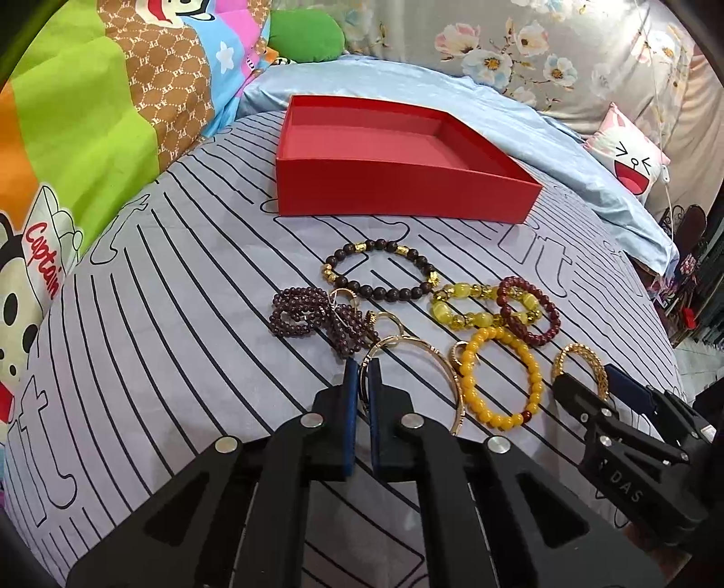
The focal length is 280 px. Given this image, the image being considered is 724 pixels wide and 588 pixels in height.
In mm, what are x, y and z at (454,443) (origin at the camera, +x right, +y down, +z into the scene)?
(24, 39, 62)

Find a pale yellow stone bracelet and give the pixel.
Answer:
(462, 308)

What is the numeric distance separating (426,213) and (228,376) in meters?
0.193

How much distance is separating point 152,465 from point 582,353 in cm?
28.4

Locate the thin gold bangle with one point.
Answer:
(446,376)

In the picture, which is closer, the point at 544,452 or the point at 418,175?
the point at 544,452

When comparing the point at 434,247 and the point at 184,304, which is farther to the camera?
the point at 434,247

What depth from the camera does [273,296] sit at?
159 mm

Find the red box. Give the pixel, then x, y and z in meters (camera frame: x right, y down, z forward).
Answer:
(398, 163), at (0.027, -0.094, 0.185)

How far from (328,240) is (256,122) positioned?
30.7 cm

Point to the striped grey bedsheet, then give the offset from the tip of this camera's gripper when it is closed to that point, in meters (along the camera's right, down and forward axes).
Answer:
[181,317], offset (-0.106, -0.021, 0.008)

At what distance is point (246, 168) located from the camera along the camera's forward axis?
0.248 meters

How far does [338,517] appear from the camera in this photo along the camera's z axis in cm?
9.1

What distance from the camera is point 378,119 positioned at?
360mm

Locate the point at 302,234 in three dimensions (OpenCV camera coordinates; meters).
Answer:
(-0.042, -0.043, 0.194)

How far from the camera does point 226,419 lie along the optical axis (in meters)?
0.111

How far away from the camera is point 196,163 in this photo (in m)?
0.248

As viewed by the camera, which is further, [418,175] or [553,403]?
[418,175]

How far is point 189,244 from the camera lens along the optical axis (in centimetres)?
17.3

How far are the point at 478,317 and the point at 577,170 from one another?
56.0 centimetres

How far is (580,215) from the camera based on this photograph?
0.326m
